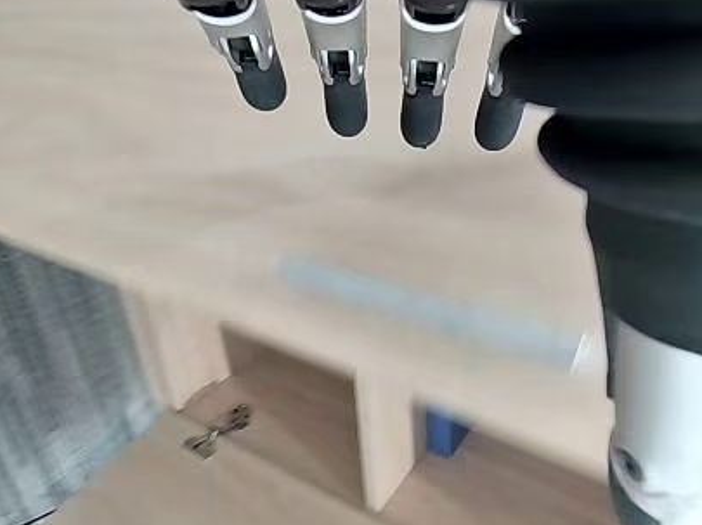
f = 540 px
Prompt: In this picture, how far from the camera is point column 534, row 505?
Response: Roughly 25.2 inches from the viewpoint.

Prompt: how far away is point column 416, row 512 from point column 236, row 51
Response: Somewhere around 24.7 inches.

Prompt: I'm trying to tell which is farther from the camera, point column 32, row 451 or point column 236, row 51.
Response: Point column 32, row 451 lies farther out.

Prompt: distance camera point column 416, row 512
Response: About 25.7 inches.

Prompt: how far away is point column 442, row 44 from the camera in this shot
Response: Roughly 5.7 inches from the viewpoint.

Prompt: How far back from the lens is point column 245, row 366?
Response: 35.8 inches, roughly.

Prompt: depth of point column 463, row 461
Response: About 27.6 inches.

